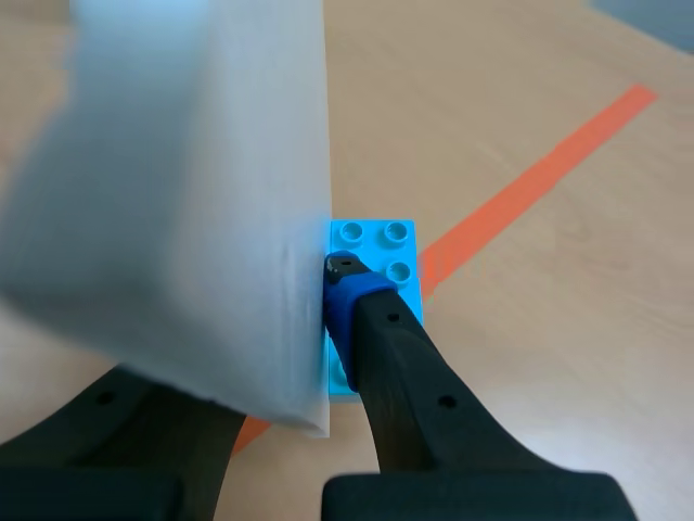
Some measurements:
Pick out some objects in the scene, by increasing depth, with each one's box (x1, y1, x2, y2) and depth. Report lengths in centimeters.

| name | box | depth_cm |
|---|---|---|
| blue toy brick | [325, 220, 423, 403] | 15.9 |
| orange tape strip | [232, 85, 657, 455] | 23.8 |

